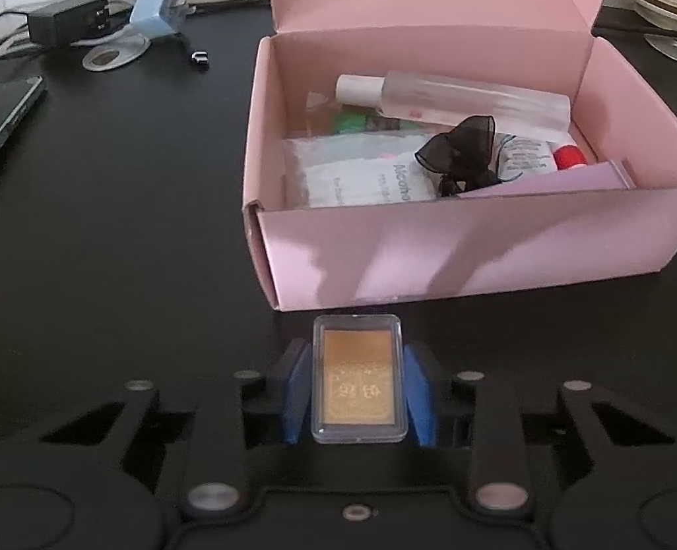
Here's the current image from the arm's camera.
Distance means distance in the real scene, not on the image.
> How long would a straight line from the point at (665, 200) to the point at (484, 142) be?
7.7 centimeters
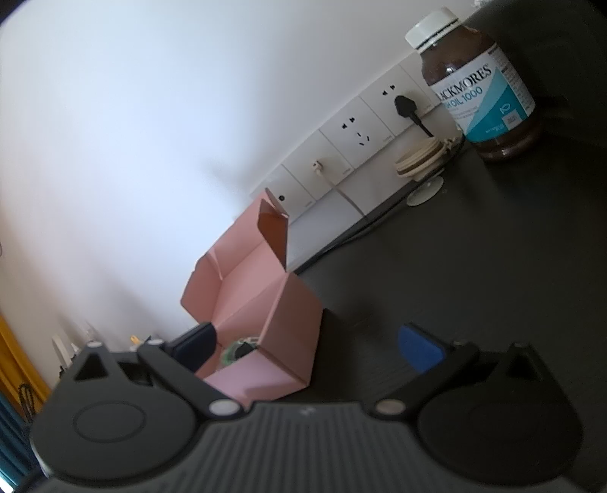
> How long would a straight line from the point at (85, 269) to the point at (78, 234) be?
12.7 centimeters
